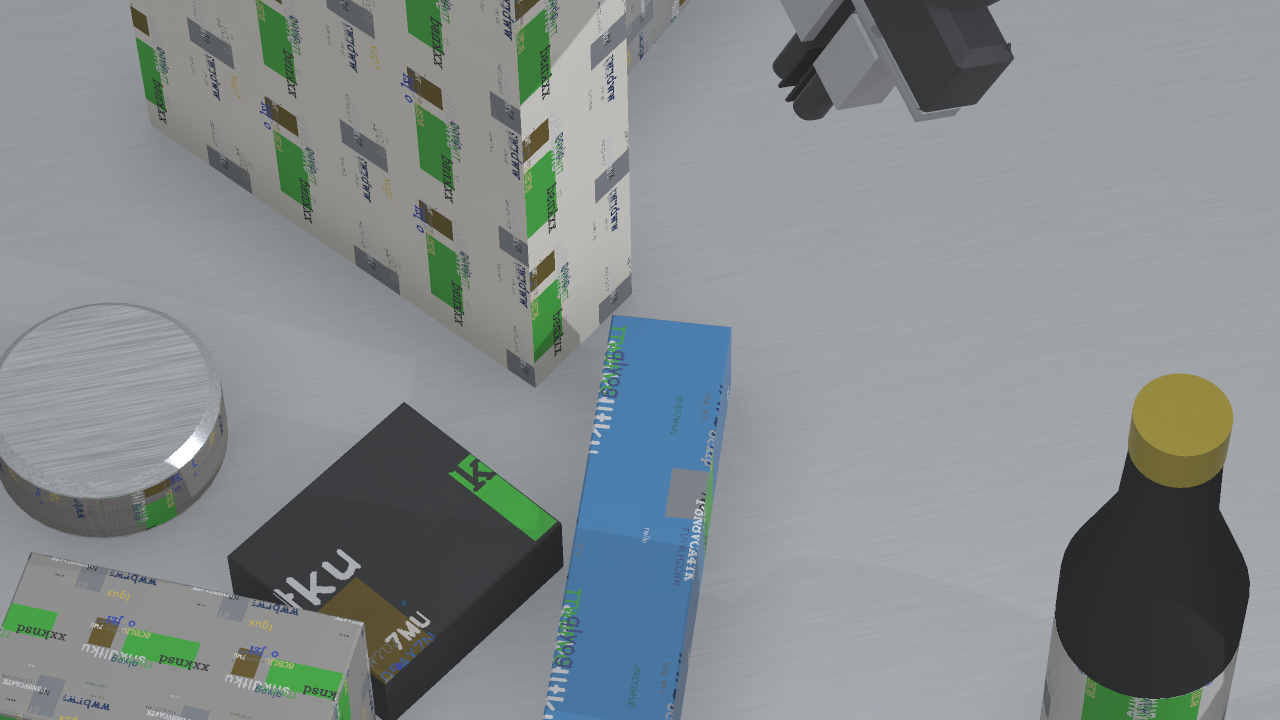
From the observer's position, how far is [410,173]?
1.486m

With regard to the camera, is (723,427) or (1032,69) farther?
(1032,69)

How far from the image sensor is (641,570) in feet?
4.739

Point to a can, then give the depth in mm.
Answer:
(109, 420), 1486 mm

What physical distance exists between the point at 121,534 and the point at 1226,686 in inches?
15.95

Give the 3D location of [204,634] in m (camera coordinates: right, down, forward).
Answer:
(-0.146, 0.092, 1.395)

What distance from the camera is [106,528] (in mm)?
1489

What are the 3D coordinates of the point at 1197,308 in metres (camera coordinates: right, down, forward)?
(0.207, -0.019, 1.553)

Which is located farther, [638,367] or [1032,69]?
[1032,69]

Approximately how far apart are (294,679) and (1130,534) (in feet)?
0.949

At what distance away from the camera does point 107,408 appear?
4.886ft

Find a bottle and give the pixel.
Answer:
(1154,574)

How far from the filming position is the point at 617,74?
4.743ft

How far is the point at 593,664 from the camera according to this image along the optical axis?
1.423m

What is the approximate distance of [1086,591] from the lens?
4.285 feet

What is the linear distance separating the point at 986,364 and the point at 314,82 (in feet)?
0.881

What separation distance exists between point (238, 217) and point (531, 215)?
174 mm

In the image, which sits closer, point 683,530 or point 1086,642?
point 1086,642

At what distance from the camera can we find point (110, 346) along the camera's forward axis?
1505 mm
